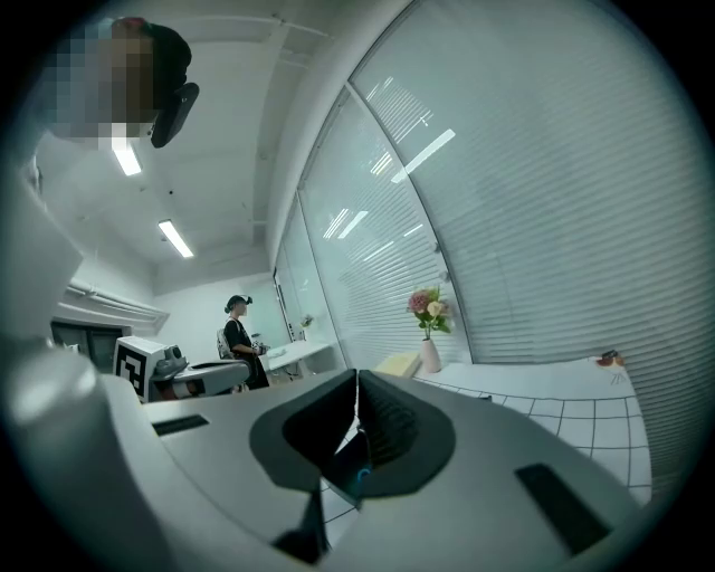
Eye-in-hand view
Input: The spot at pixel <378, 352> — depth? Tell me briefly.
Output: 1.01 meters from the camera.
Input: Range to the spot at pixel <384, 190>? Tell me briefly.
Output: Roughly 0.71 meters from the viewpoint.
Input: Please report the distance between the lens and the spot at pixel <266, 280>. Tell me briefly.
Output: 4.32 meters, roughly.
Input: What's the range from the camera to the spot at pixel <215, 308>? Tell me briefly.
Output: Somewhere near 3.37 meters.
